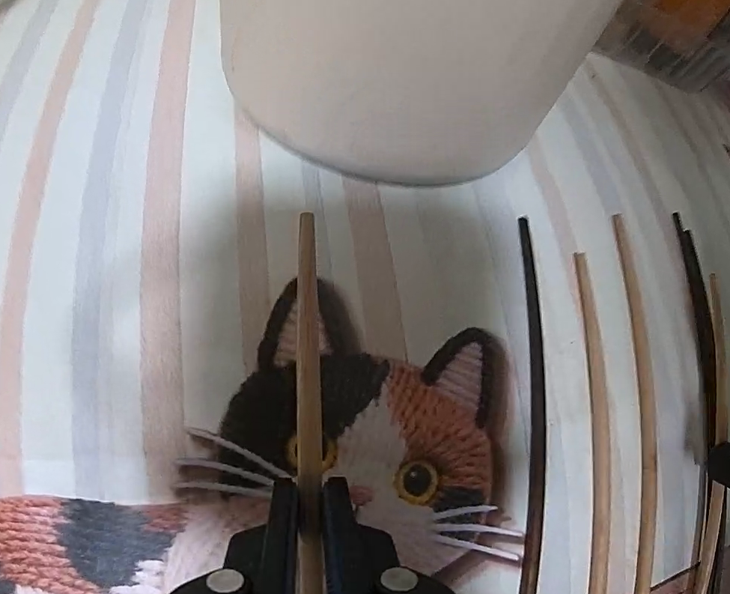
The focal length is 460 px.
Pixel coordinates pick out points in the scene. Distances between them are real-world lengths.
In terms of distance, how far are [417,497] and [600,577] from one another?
94 mm

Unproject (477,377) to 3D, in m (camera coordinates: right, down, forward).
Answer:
(0.043, 0.029, 0.168)

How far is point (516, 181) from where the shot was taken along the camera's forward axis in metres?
0.207

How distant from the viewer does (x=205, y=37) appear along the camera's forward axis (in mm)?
211

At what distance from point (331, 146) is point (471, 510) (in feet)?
0.480

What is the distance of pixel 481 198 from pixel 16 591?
0.252 meters

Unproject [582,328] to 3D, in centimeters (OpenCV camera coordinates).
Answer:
(9.6, 1.1, 18.6)

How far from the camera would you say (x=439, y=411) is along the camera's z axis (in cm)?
16.1

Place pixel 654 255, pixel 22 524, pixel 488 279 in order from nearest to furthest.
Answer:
pixel 22 524, pixel 488 279, pixel 654 255

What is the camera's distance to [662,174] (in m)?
0.240

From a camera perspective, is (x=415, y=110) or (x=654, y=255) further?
(x=654, y=255)

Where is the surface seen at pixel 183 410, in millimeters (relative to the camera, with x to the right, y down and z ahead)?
(-62, 38, 144)

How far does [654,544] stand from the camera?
15.7 cm

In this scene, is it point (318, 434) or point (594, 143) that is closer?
point (318, 434)

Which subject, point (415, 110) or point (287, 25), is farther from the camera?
point (415, 110)

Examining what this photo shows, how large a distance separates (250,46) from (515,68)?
93mm

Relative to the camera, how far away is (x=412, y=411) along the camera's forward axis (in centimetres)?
15.9

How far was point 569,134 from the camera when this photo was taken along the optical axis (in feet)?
0.754

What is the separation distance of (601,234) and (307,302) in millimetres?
155

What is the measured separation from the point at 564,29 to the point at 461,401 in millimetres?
137

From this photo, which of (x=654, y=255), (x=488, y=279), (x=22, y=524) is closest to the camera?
(x=22, y=524)

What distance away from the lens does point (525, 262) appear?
0.627ft

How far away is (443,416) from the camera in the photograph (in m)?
0.160
